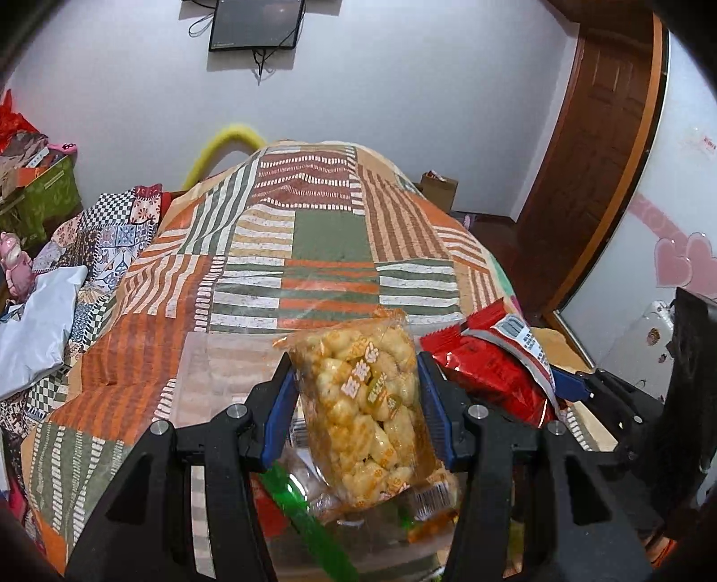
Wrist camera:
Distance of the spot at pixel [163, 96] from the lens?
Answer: 815 millimeters.
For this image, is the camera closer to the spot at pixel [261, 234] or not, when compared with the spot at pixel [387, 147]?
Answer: Yes.
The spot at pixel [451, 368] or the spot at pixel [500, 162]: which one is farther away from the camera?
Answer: The spot at pixel [500, 162].
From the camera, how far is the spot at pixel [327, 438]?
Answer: 93 millimeters.
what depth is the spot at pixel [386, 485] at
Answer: 91 millimeters.
